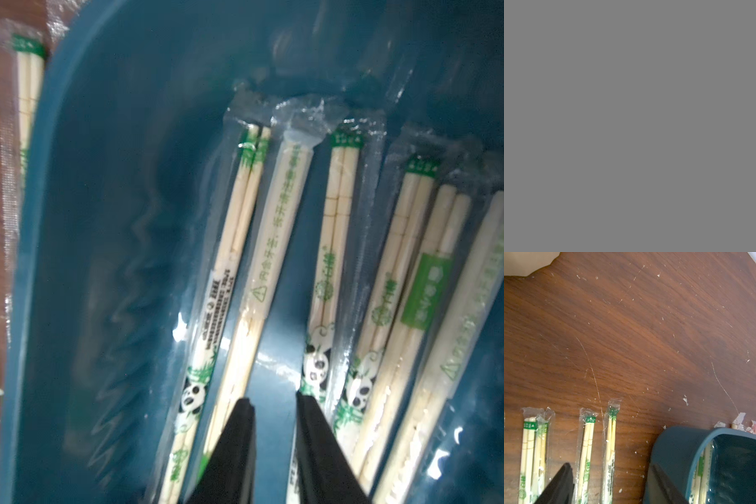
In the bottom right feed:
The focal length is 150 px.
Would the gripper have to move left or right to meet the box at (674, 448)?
Right
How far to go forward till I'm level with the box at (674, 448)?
~5 cm
